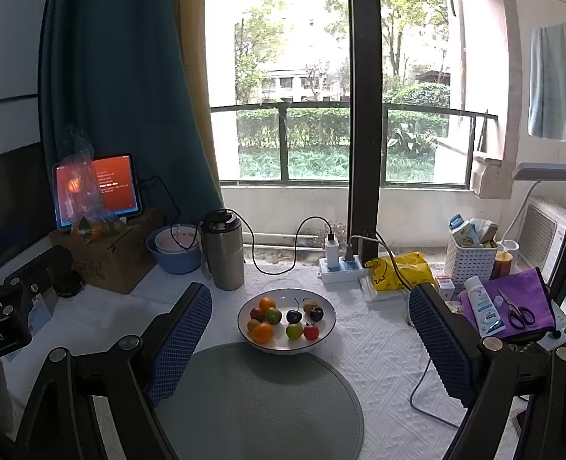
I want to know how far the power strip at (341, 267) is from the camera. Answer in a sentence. Relative to the camera, the power strip at (341, 267) sits at a depth of 637 millimetres.
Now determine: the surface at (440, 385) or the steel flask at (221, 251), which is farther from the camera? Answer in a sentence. Out of the surface at (440, 385) and the steel flask at (221, 251), the one further from the camera is the steel flask at (221, 251).
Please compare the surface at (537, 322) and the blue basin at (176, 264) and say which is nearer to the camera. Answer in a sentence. The surface at (537, 322) and the blue basin at (176, 264) differ in depth, and the closer of them is the surface at (537, 322).
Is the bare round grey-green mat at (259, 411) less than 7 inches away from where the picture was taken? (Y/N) N
